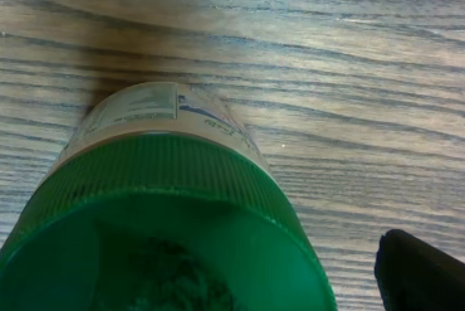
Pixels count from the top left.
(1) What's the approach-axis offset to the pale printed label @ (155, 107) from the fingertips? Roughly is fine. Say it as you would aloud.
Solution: Three centimetres.
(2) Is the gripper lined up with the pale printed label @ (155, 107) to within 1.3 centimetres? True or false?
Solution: False.
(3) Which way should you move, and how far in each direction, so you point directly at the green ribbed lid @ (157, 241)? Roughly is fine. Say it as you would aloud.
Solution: Left by zero centimetres, up by two centimetres.
